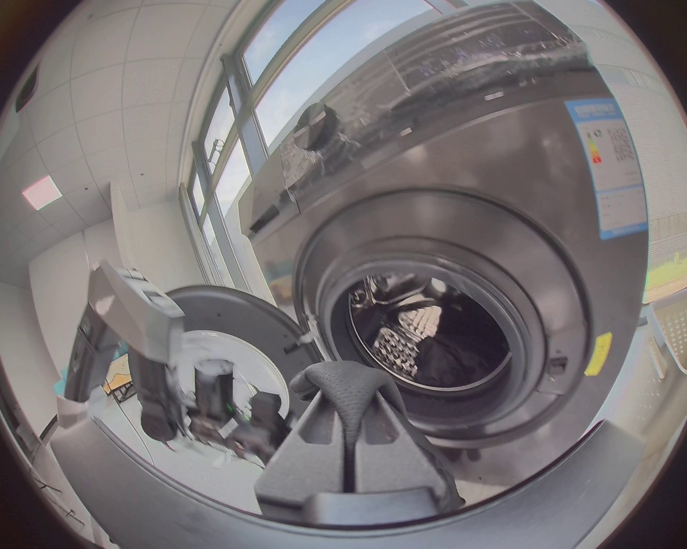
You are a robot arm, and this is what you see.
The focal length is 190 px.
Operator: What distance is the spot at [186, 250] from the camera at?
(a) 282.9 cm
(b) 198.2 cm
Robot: a
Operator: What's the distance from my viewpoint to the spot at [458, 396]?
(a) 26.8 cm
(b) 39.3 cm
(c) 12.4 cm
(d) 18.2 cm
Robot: a
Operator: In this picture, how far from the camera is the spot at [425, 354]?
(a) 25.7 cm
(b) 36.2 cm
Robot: b
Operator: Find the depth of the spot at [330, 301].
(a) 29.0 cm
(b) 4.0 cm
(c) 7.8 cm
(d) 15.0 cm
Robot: a
